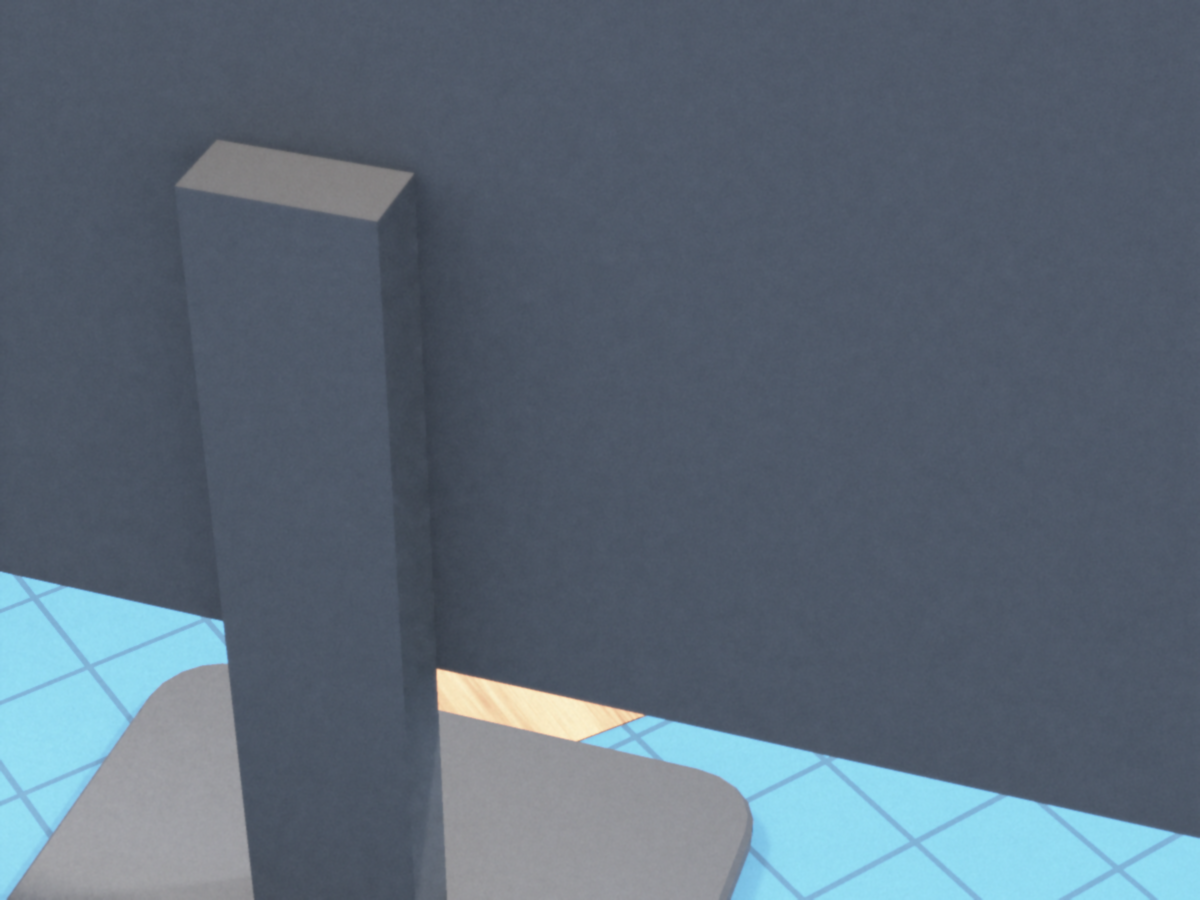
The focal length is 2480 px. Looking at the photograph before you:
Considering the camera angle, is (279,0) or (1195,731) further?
(1195,731)

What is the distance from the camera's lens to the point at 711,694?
2.313 feet

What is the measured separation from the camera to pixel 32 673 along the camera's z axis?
0.899 metres

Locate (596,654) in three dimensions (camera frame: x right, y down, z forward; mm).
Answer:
(-1, 58, 710)

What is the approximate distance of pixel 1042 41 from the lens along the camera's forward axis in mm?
560

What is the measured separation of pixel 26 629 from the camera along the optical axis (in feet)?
3.013

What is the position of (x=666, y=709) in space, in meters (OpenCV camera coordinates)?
(0.019, 0.075, 0.714)

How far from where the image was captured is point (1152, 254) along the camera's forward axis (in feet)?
1.908

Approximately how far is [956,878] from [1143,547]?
0.732ft

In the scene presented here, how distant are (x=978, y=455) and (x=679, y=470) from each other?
0.082m

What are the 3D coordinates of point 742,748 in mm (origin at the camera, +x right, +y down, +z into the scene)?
(50, 104, 869)

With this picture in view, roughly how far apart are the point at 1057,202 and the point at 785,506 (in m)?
0.121

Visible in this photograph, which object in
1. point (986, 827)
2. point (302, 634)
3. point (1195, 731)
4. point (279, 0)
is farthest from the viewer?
point (986, 827)

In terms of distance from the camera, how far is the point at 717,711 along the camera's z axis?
708 mm

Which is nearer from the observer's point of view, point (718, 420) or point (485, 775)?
point (718, 420)

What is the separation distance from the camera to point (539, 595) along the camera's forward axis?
27.71 inches

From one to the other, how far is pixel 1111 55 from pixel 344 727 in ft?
0.991

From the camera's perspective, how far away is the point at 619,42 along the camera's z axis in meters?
0.594

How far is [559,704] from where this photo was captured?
885mm

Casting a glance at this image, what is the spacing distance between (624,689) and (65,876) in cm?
21.3

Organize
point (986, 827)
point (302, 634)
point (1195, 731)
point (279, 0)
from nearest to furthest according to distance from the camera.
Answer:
point (279, 0)
point (1195, 731)
point (302, 634)
point (986, 827)

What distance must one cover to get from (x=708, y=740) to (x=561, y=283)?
278 mm

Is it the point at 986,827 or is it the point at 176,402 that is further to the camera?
the point at 986,827
